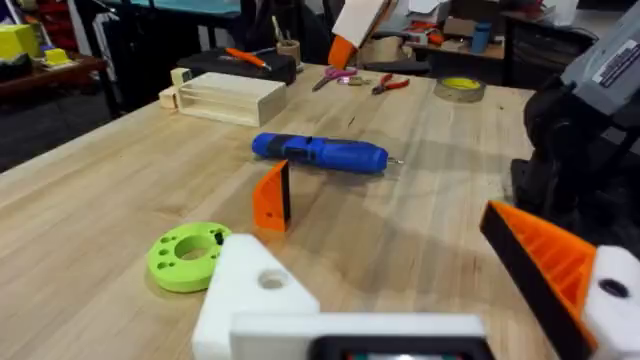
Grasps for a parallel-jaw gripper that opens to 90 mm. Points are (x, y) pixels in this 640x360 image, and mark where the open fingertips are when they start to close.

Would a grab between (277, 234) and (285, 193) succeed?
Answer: No

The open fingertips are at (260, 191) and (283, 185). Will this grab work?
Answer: No

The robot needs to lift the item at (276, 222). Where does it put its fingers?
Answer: [[238, 197], [302, 179]]

